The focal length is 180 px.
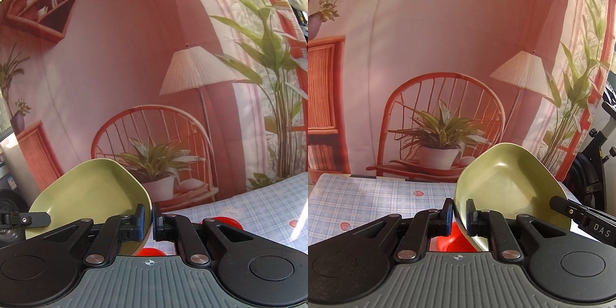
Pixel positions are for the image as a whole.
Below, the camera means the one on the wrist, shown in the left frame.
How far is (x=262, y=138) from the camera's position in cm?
51.8

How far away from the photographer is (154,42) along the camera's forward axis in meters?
0.44

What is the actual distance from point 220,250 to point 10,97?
826 millimetres

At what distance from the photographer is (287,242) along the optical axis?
25.9 cm

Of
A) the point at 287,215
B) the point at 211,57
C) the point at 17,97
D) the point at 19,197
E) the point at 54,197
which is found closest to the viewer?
the point at 54,197

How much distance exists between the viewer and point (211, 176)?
23.21 inches

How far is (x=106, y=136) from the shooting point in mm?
556

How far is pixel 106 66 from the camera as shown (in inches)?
18.76

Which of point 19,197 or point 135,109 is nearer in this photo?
point 135,109

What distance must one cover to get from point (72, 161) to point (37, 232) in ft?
1.56

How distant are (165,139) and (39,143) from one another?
0.47 meters

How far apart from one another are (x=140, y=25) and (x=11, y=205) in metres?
1.42

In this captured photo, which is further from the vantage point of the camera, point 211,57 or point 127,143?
point 127,143

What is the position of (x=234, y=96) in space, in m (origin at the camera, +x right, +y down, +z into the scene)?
(0.245, -0.178, 0.478)

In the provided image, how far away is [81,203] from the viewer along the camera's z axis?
185mm

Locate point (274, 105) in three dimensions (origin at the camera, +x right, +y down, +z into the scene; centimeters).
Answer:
(39.5, -16.7, 47.1)

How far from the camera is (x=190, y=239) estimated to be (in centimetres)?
6.9
